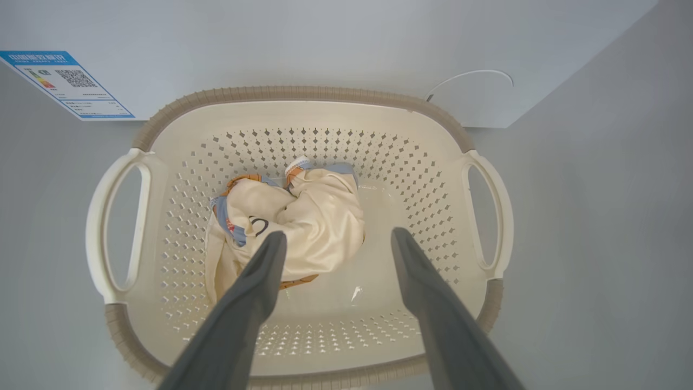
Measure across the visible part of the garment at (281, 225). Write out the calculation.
True size ≈ 15.5 cm
Opposite edges: (207, 240), (361, 209)
Apparent size = √((361 - 207)² + (240 - 209)²) = 157 px
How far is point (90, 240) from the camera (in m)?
0.155
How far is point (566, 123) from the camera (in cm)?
42.0
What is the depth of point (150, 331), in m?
0.175
